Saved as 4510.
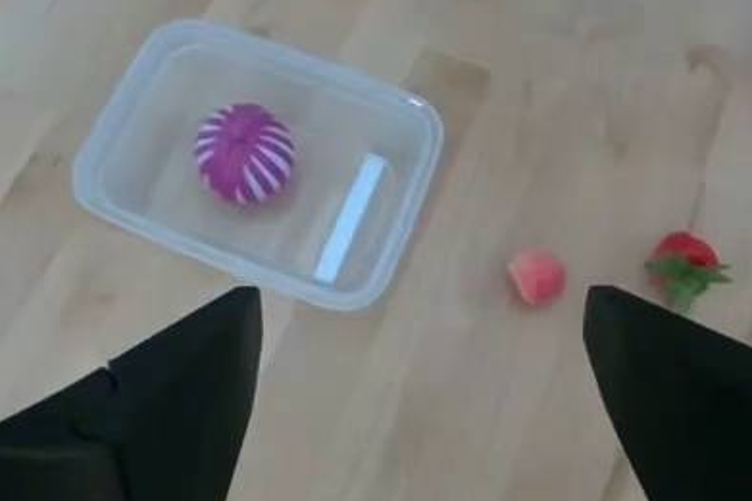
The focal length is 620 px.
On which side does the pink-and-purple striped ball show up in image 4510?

left

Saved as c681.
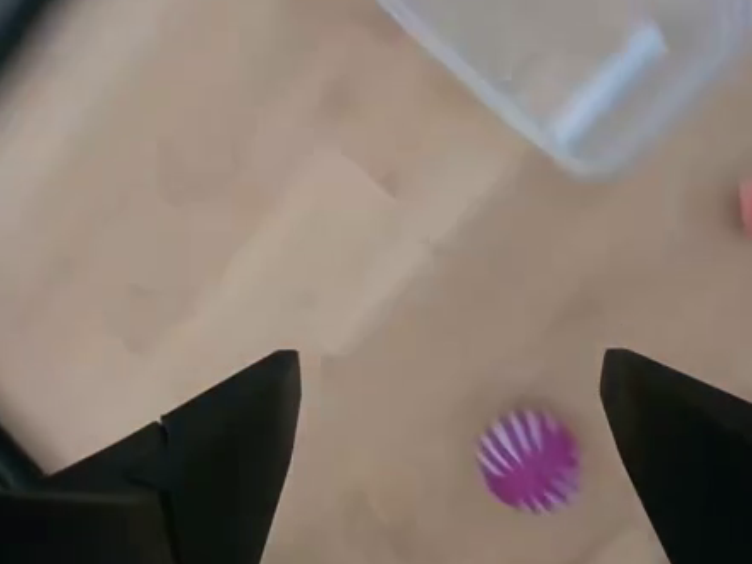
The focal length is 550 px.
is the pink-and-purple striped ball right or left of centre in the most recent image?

right

